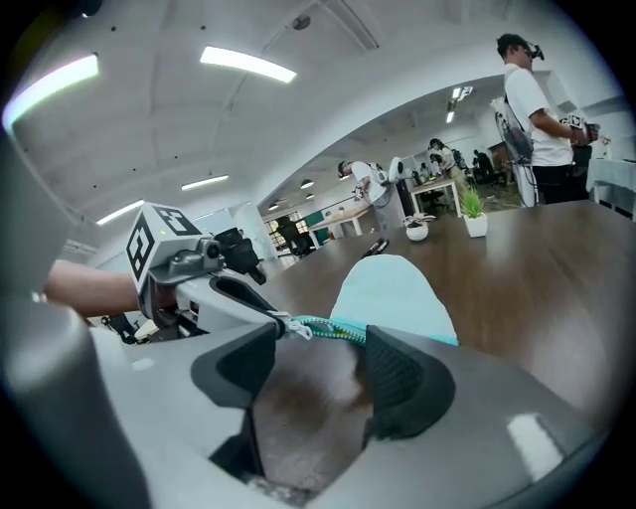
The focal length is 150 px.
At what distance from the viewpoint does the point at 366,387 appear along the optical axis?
0.121 m

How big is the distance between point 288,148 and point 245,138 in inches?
52.77

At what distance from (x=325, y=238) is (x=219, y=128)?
11.602ft

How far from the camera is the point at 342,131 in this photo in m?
2.291

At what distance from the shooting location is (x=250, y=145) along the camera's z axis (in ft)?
11.555

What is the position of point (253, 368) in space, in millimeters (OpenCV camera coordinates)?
(-36, 63, 65)

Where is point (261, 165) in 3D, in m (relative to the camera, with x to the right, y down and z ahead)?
(-1.695, -2.501, 3.807)

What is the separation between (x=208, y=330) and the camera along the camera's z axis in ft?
0.332

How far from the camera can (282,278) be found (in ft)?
1.896

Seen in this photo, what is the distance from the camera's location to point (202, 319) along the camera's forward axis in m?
0.101

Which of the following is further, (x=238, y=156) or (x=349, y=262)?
(x=238, y=156)

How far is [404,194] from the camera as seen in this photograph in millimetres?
2225

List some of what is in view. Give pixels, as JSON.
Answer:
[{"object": "teal zipper", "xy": [327, 325]}, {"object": "pouch", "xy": [393, 293]}]

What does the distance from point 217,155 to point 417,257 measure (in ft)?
16.389

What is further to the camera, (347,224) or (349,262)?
(347,224)

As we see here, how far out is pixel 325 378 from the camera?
14.8cm

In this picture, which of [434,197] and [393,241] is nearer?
[393,241]

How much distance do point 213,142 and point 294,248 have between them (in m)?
3.347
